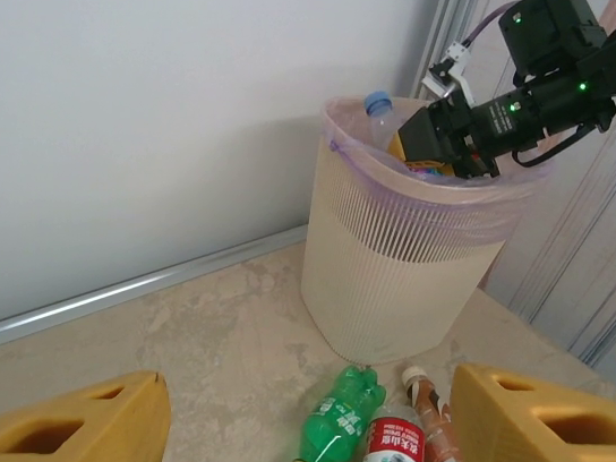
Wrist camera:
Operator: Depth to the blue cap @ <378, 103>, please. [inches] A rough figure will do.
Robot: 22 in
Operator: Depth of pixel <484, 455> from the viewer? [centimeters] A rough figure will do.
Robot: 8 cm
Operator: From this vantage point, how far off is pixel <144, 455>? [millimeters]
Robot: 82 mm
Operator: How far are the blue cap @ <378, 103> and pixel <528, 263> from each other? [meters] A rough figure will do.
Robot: 0.44 m
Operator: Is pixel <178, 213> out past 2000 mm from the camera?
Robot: No
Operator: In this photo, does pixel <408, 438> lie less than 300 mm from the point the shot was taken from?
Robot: No
